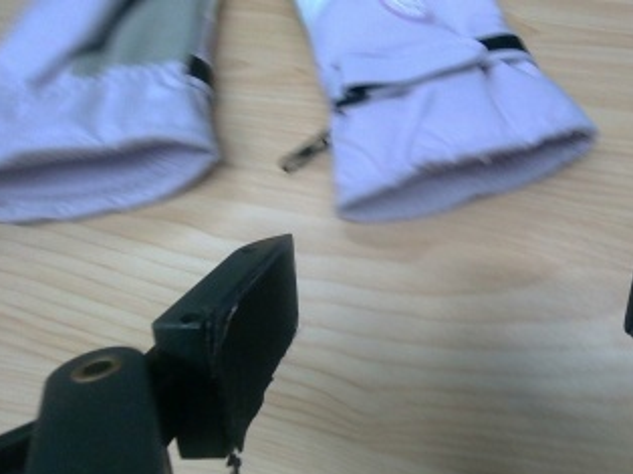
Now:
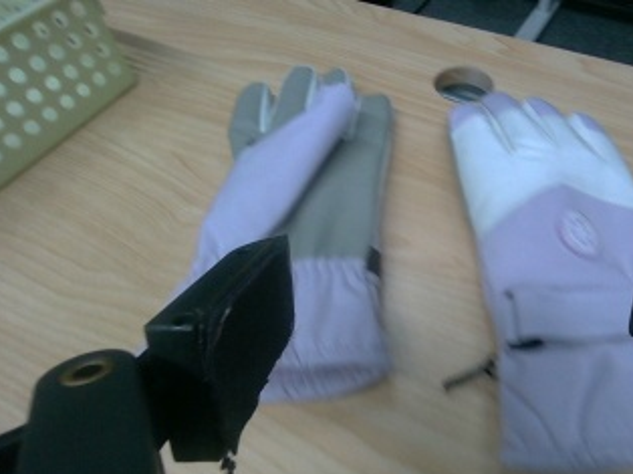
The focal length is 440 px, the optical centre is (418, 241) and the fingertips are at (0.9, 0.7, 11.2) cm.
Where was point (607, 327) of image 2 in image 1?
[432, 68]
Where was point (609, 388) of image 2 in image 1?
[435, 114]
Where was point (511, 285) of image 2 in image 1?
[337, 57]
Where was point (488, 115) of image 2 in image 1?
out of view
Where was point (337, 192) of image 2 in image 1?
[155, 13]
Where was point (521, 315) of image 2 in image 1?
[344, 74]
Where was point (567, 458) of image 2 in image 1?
[391, 177]
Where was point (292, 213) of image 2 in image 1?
[103, 37]
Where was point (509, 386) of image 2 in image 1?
[338, 139]
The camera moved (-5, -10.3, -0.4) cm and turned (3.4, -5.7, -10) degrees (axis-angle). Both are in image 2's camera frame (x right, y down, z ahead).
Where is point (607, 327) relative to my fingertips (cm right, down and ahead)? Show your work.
Same point in image 1: (432, 68)
Lens distortion: small
Without the rotation = (432, 68) rotated by (-3.4, 5.7, 10) degrees = (503, 104)
Shift in y = 104 - 327 = -223 px
Pixels from centre = 104 - 241 = -137 px
Depth = (focal length * move down - pixels from centre * move ahead) / shift = (440 * (-10.3) - (-137) * (-0.4)) / (-223) = (-4532 - 54.8) / (-223) = -4586.8 / (-223) = 20.6 cm
Right of the camera = (x - centre x) * depth / focal length = (607 - 418) * 20.6 / 440 = 8.8 cm
Down from the camera = (y - centre y) * depth / focal length = (327 - 241) * 20.6 / 440 = 4.0 cm
Offset = (right, down, depth) - fingertips = (8.8, 4.0, 20.6) - (0.9, 0.7, 11.2) = (7.9, 3.3, 9.4) cm
Between the fingers? no
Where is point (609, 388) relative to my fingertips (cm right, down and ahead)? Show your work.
Same point in image 1: (435, 114)
Lens distortion: small
Without the rotation = (435, 114) rotated by (-3.4, 5.7, 10) degrees = (498, 149)
Shift in y = 149 - 388 = -239 px
Pixels from centre = 149 - 241 = -92 px
Depth = (focal length * move down - pixels from centre * move ahead) / shift = (440 * (-10.3) - (-92) * (-0.4)) / (-239) = (-4532 - 36.8) / (-239) = -4568.8 / (-239) = 19.1 cm
Right of the camera = (x - centre x) * depth / focal length = (609 - 418) * 19.1 / 440 = 8.3 cm
Down from the camera = (y - centre y) * depth / focal length = (388 - 241) * 19.1 / 440 = 6.4 cm
Offset = (right, down, depth) - fingertips = (8.3, 6.4, 19.1) - (0.9, 0.7, 11.2) = (7.4, 5.7, 7.9) cm
Between the fingers? no
